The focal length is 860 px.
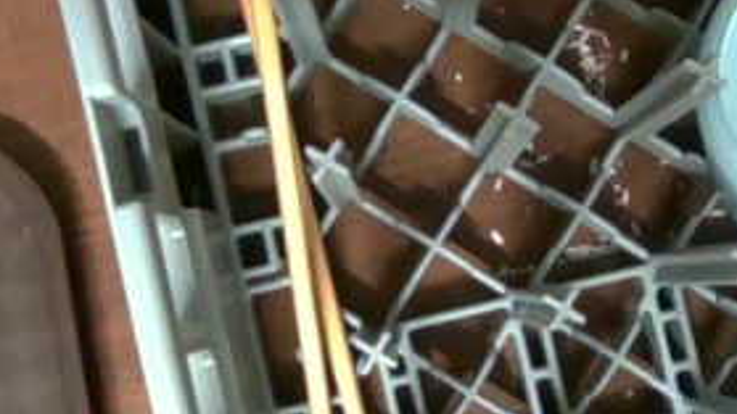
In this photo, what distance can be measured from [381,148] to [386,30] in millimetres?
45

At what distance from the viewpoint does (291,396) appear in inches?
12.12

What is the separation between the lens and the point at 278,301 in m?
0.311

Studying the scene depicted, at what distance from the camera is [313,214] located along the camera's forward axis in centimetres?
29.2

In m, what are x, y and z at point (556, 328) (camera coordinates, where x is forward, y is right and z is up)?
(0.303, 0.068, -0.044)

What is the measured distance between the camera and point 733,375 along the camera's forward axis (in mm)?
302

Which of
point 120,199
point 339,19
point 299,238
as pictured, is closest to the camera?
point 120,199

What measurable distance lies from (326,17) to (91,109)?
11.9 cm

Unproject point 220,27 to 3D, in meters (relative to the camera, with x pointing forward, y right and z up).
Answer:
(0.328, -0.054, 0.066)

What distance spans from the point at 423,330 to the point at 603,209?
8.0 centimetres

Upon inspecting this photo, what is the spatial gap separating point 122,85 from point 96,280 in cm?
11.2

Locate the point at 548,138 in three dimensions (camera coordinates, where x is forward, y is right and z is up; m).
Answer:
(0.320, 0.068, 0.025)

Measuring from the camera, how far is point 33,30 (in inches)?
13.28

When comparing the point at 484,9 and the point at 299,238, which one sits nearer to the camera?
the point at 299,238

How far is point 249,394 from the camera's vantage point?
286 mm

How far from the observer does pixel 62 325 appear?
1.058ft

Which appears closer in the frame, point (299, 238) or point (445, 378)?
point (299, 238)

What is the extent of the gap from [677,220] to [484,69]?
0.091 meters

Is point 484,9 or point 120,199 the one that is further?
point 484,9

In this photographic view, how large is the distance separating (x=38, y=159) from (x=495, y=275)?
177 mm

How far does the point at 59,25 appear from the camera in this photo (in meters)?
0.337

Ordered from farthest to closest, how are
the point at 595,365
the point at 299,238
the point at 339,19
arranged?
1. the point at 339,19
2. the point at 595,365
3. the point at 299,238

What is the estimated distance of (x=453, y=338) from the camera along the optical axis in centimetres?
31.0
